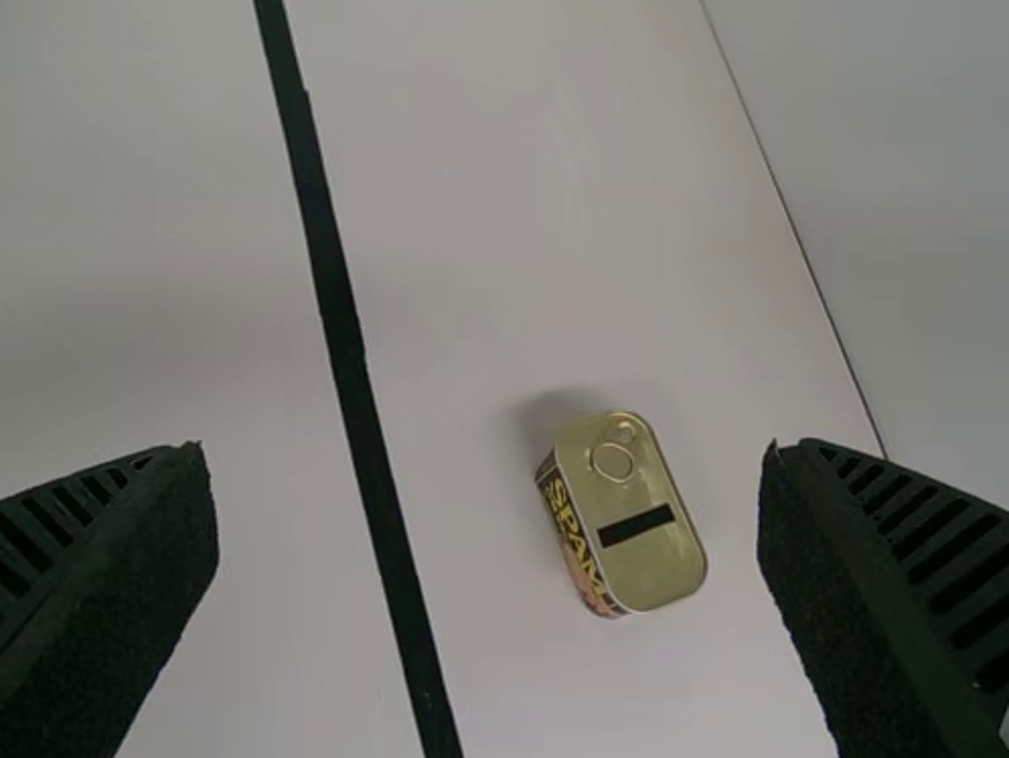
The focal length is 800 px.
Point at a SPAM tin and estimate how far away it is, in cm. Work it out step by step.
Position in the image: (659, 566)
Endpoints: (575, 418), (657, 608)
Apparent size = sqrt((657 - 575)**2 + (608 - 418)**2) = 207 px
Actual size ~ 10.1 cm
Distance = focal length * actual size / apparent size = 800 * 10.1 / 207 = 39.0 cm
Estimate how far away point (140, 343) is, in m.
0.408
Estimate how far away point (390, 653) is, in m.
0.389
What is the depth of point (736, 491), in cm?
46.8
